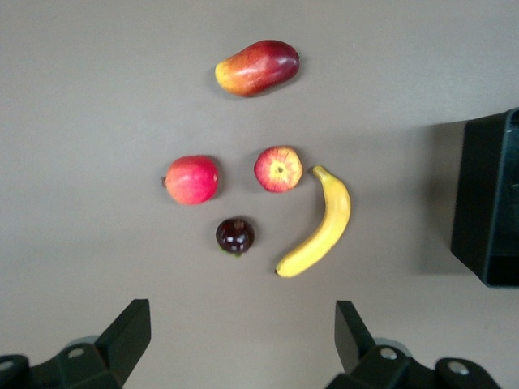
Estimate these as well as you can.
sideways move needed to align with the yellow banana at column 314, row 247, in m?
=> 0.092 metres to the right
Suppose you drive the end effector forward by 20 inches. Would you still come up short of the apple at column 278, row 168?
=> No
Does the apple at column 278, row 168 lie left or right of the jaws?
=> Right
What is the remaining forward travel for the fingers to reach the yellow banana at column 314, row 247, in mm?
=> 332 millimetres
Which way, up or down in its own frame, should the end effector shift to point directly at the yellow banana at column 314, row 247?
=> Down
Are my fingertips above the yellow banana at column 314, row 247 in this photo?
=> No
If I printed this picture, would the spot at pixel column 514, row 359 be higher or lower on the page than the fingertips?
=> Lower
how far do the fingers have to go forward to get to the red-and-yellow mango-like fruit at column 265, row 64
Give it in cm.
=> 29.1 centimetres
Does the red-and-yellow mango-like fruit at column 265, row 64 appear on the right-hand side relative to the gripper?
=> Yes
